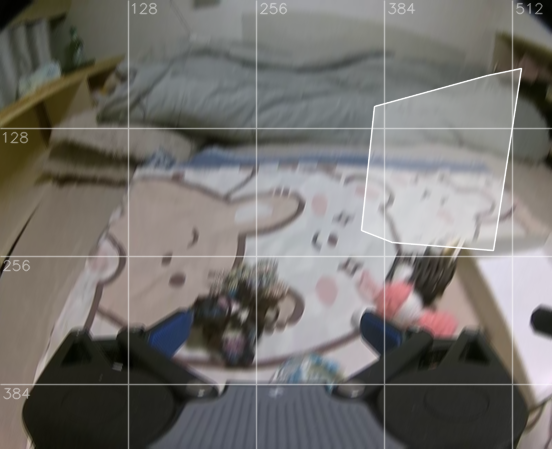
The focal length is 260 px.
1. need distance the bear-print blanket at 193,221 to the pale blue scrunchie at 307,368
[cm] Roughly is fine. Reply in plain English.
The real-world distance between the bear-print blanket at 193,221 and the pale blue scrunchie at 307,368 is approximately 31 cm.
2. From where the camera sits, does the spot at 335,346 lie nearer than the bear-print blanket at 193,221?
yes
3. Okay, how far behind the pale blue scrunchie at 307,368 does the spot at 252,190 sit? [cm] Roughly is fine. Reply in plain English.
Taking the pale blue scrunchie at 307,368 as the reference, the spot at 252,190 is farther away by 23 cm.
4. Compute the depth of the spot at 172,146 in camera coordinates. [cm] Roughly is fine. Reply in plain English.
The z-distance from the camera to the spot at 172,146 is 58 cm.
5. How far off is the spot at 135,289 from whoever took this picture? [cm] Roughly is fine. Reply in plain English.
The range from the camera to the spot at 135,289 is 34 cm.
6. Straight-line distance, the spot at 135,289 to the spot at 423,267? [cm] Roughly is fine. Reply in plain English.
The distance of the spot at 135,289 from the spot at 423,267 is about 40 cm.
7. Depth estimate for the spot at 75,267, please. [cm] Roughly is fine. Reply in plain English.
The camera is separated from the spot at 75,267 by 37 cm.
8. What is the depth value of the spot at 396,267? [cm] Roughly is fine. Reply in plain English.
Measured from the camera, the spot at 396,267 is 31 cm away.
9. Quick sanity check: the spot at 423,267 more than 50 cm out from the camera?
no
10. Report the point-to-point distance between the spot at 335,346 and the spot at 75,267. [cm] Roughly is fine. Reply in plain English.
Measured in 3D, the distance from the spot at 335,346 to the spot at 75,267 is 46 cm.
